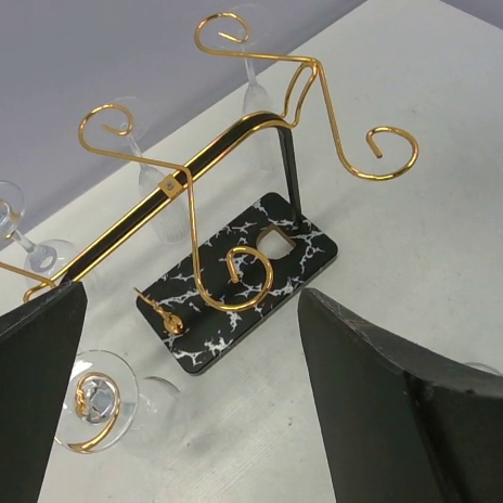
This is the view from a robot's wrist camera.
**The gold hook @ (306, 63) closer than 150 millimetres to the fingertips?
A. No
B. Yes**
A

